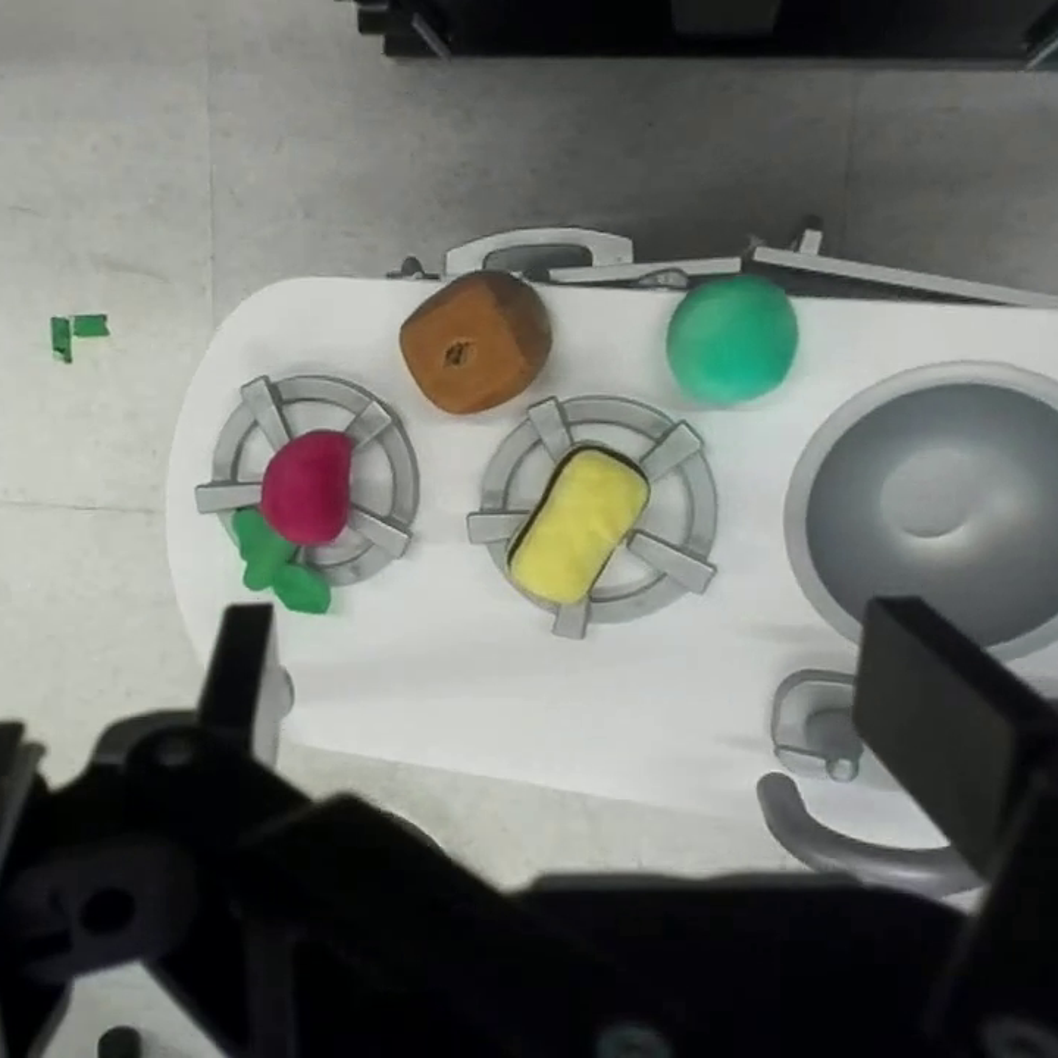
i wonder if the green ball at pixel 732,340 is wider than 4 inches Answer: no
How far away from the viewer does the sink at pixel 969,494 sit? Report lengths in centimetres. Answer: around 58 centimetres
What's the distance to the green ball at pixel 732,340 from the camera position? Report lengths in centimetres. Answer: around 55 centimetres
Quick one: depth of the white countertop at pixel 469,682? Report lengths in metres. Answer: around 0.67 metres
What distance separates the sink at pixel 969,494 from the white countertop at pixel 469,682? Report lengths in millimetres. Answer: around 299 millimetres
